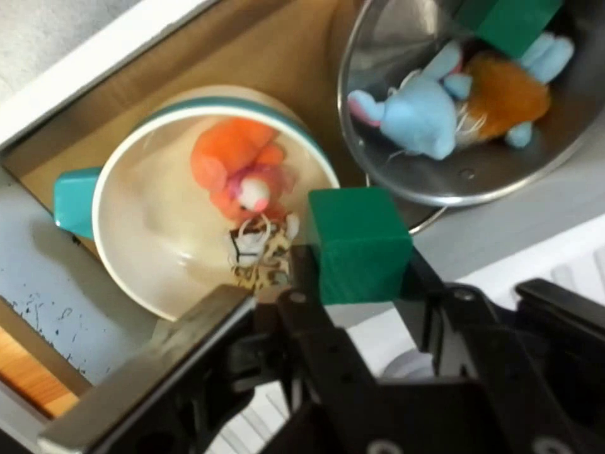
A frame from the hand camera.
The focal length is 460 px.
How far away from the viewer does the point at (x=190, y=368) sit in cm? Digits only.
10.0
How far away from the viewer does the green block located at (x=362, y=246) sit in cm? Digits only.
14.6
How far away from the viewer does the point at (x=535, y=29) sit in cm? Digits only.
21.9
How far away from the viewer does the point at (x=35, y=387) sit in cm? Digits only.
22.8
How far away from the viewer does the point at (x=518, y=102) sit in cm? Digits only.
23.5
